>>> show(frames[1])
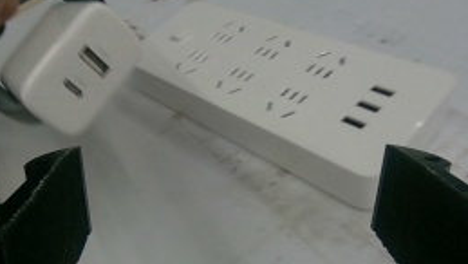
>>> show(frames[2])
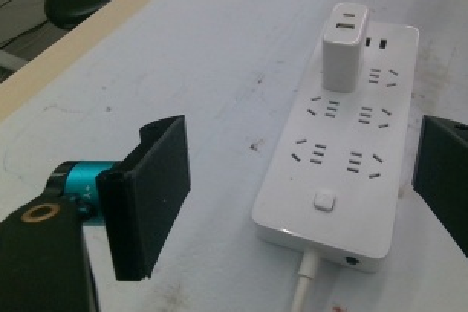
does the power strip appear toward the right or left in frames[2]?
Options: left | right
right
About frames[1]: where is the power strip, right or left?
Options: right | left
right
